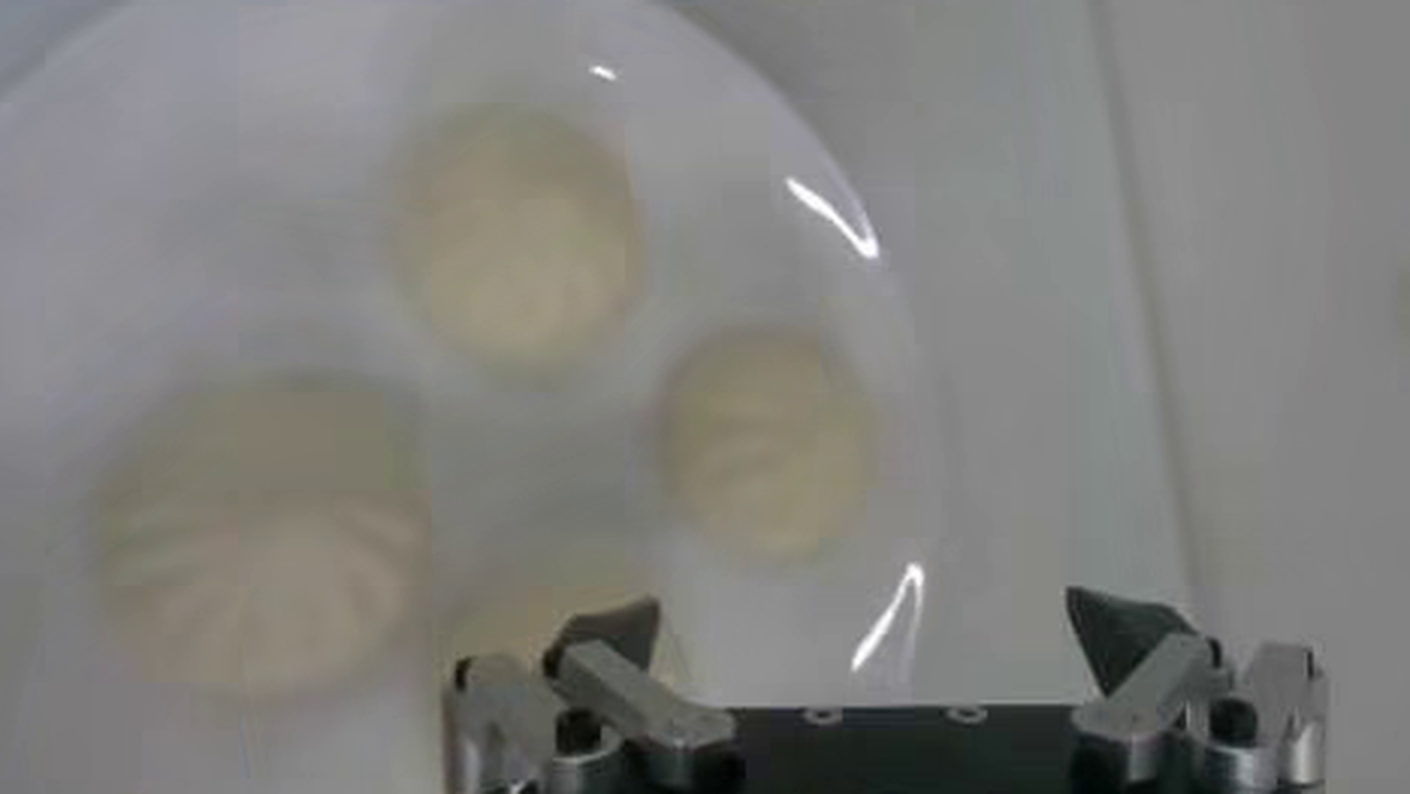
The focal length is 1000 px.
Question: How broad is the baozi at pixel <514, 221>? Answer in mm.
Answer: My estimate is 77 millimeters.

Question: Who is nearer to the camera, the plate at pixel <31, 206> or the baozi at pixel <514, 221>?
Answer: Looks like the plate.

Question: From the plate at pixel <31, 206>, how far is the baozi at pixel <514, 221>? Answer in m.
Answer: Estimated: 0.127 meters.

